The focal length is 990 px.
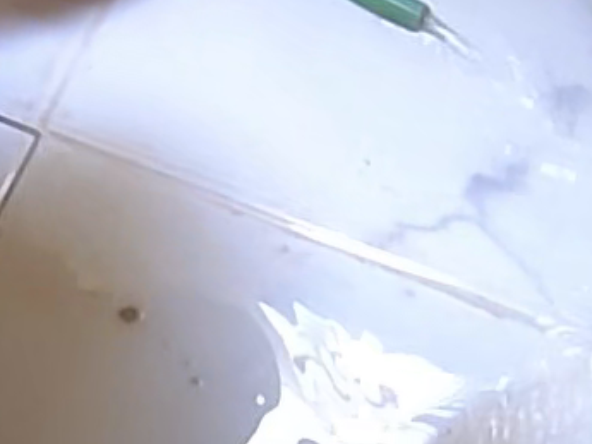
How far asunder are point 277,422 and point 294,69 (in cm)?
16.8

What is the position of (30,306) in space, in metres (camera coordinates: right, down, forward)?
(-0.119, 0.038, 0.459)

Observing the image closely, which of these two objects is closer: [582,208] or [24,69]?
[582,208]

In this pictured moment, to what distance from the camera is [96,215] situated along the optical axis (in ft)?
1.537

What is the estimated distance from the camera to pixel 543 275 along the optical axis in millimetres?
439

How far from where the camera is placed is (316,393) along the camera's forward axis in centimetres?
43.8

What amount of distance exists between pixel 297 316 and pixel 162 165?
0.320 ft

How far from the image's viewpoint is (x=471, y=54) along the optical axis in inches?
18.39

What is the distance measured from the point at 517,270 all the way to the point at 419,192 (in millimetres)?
57

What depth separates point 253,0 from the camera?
493 mm

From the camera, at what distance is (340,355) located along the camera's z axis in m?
0.441

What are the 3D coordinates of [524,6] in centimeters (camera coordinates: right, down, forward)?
(11.0, -10.5, 46.9)

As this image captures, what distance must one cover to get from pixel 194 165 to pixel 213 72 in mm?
49

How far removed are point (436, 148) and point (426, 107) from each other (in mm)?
21

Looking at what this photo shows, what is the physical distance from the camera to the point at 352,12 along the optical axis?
48.0cm

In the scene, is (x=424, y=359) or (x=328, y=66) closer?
(x=424, y=359)

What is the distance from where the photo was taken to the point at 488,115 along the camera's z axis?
45.9cm

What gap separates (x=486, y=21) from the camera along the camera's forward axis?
46.9 cm

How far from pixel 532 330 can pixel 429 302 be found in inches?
1.86

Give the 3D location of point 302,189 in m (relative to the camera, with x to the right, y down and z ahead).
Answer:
(0.003, -0.015, 0.461)
